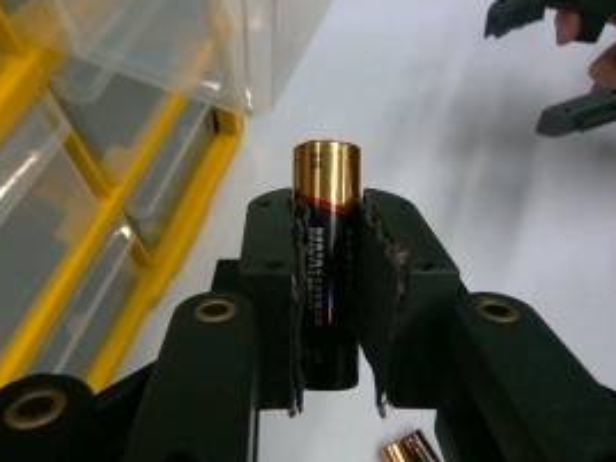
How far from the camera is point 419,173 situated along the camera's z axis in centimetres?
40.6

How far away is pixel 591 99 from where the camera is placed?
11.14 inches

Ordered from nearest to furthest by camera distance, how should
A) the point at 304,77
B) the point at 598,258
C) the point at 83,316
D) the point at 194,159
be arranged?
1. the point at 83,316
2. the point at 194,159
3. the point at 598,258
4. the point at 304,77

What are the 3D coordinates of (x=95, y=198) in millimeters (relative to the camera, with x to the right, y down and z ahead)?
(-106, -16, 242)

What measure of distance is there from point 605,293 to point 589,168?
0.352ft

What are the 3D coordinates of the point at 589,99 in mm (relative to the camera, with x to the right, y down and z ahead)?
(156, -73, 283)

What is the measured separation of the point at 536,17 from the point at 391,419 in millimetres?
274

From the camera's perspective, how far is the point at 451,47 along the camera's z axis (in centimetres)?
46.9

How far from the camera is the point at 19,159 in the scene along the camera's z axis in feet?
0.551

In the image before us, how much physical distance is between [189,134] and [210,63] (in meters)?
0.164

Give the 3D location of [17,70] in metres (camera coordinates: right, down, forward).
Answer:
(-0.099, -0.055, 0.162)

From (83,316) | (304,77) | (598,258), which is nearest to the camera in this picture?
(83,316)

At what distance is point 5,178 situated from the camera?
0.539 ft

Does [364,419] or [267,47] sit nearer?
[267,47]

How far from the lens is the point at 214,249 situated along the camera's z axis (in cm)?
36.8

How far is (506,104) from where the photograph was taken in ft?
1.452

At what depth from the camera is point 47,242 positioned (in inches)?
8.49

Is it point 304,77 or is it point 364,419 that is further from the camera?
point 304,77

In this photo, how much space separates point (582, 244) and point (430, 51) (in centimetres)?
21.5

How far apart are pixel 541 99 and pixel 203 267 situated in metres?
0.327

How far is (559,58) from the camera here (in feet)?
1.543

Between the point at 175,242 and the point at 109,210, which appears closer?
the point at 109,210

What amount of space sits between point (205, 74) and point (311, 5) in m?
0.040
